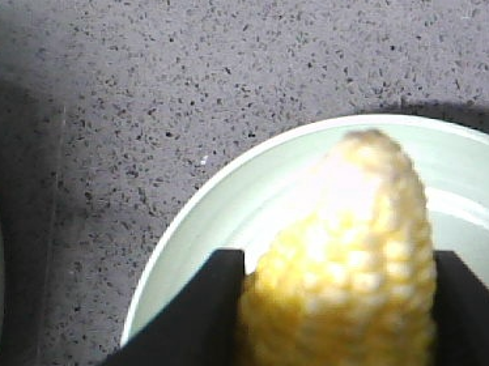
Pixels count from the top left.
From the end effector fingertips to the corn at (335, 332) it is 1.0 in.
